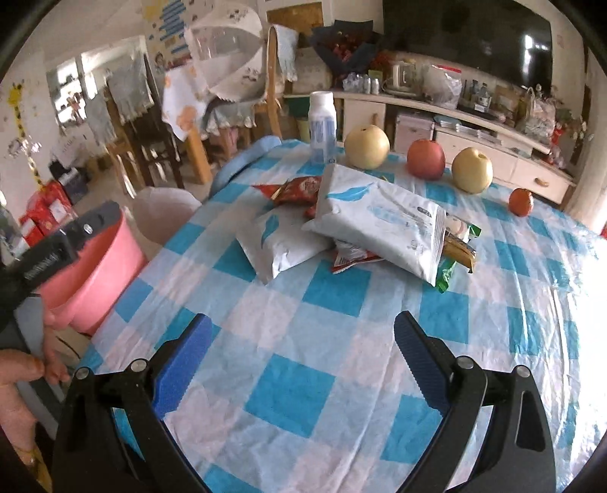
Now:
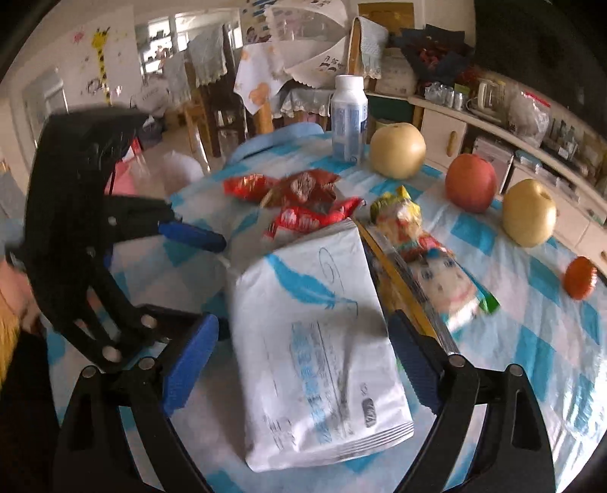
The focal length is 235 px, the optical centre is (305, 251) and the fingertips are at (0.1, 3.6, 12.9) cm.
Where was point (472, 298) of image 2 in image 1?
[466, 229]
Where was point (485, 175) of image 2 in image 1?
[437, 152]
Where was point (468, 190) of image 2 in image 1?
[427, 166]
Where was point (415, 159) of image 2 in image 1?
[384, 152]
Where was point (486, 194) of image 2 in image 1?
[440, 165]
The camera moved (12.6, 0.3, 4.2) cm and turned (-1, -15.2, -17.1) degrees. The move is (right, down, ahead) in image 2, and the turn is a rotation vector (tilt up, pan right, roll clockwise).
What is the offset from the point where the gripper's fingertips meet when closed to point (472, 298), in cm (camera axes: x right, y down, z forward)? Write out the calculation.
Match in image 1: (466, 229)
Lens distortion: too large to triangulate
Depth by eye ≈ 12.7 cm
Right of the camera ≈ 11.3 cm
Down from the camera ≈ 3.2 cm
Offset = (right, down, depth) − fingertips = (11.3, 3.2, 12.7) − (0.1, 3.6, 12.9) = (11.2, -0.4, -0.2) cm
Between the fingers? no
